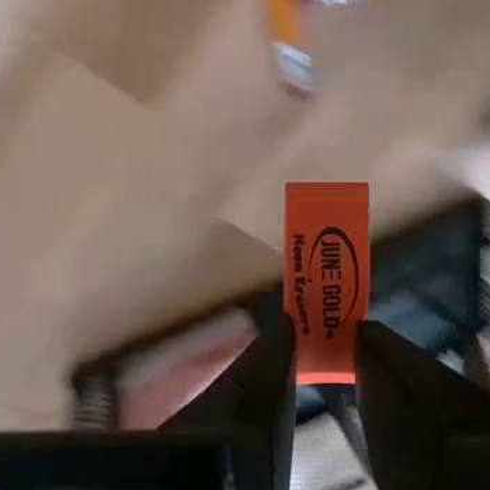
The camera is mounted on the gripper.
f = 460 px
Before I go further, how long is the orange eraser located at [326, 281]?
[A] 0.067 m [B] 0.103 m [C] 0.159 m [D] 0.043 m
[D] 0.043 m
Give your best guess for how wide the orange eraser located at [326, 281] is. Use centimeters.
1.8 cm.
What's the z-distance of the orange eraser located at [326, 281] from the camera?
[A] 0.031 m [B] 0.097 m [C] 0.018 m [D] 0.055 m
[B] 0.097 m
